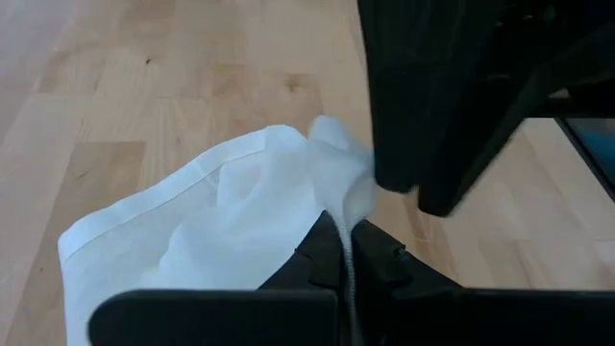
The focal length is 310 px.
**What is the depth value of the point at 492,133?**
3.9 inches

**Of the point at 483,42 and the point at 250,145, is the latter farther from the camera?**
yep

**Say the depth of the point at 170,37.**
12.0 inches

**I need to know: is the point at 406,100 over 9 inches from the camera?**
nope

